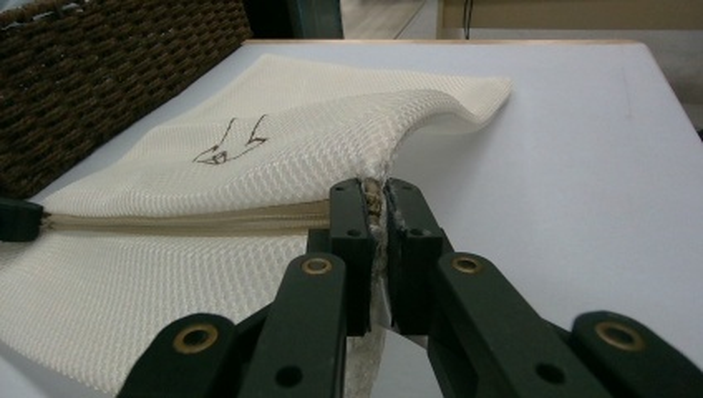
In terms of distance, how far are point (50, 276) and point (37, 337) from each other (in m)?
0.041

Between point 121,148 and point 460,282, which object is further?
point 121,148

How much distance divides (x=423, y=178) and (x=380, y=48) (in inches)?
10.34

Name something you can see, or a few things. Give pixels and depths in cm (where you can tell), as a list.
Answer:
- bag (249,166)
- zipper (183,219): 19.6 cm

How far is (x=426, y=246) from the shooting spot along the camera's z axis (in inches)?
3.02

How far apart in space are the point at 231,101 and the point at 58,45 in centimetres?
14.5

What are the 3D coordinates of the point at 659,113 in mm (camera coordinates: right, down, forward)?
(238, -66, 276)

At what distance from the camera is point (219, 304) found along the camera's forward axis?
165mm

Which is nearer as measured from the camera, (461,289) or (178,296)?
(461,289)

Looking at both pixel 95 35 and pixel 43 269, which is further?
pixel 95 35

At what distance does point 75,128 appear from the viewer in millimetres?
321

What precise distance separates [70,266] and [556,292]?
0.270 meters

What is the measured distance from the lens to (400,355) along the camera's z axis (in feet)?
0.544

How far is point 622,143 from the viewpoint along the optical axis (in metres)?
0.256

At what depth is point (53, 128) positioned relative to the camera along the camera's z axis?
0.999 feet

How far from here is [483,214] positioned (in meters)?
0.223

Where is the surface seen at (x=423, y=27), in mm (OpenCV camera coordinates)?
(472, -1111, 2328)

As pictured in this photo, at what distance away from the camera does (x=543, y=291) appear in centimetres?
18.0
